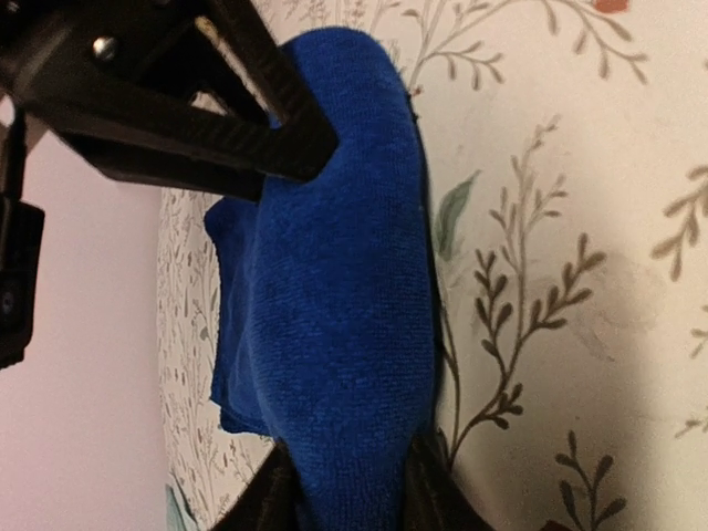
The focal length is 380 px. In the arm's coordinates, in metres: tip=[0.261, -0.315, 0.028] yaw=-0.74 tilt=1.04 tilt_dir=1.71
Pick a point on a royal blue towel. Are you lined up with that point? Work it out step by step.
Royal blue towel: pixel (325, 370)
Spot straight below the gripper: (414, 432)
Error right in the image ≈ 0.007 m (measured in the arm's xy plane; from this camera angle, the point appears left of the landing spot)
Error up in the image ≈ 0.024 m
Image right, in the arm's axes = (cos(yaw), sin(yaw)) = (cos(-0.74), sin(-0.74)) = (0.738, -0.674)
Image up, in the arm's axes = (-sin(yaw), cos(yaw)) = (0.674, 0.738)
Move = error right × image right + error up × image up = 0.007 × (0.738, -0.674) + 0.024 × (0.674, 0.738) = (0.021, 0.013) m
New position = tip + move = (0.261, -0.315) + (0.021, 0.013) = (0.282, -0.302) m
Distance to move = √(0.021² + 0.013²) = 0.025 m
Lined up (within 0.02 m)? 0.025 ≥ 0.02, so no
